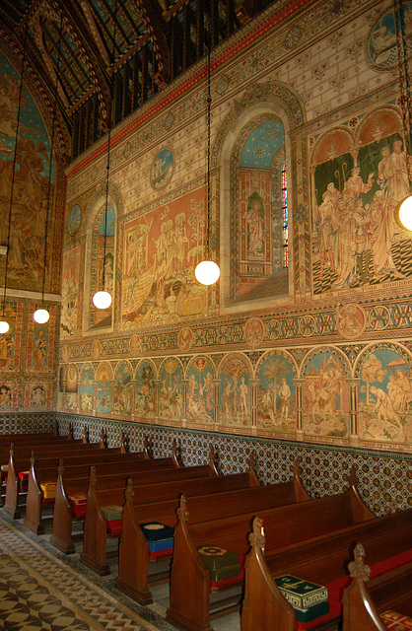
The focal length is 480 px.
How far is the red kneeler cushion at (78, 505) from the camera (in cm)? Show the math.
Endpoints: (78, 493), (78, 518)
True size ≈ 37.0 cm
Size in the image = 518 - 493 = 25 px
Depth = focal length · true size / size in the image = 480 · 37.0 / 25 = 710.4 cm
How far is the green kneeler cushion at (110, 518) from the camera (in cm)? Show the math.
Endpoints: (113, 505), (113, 536)
True size ≈ 39.9 cm
Size in the image = 536 - 505 = 31 px
Depth = focal length · true size / size in the image = 480 · 39.9 / 31 = 617.8 cm
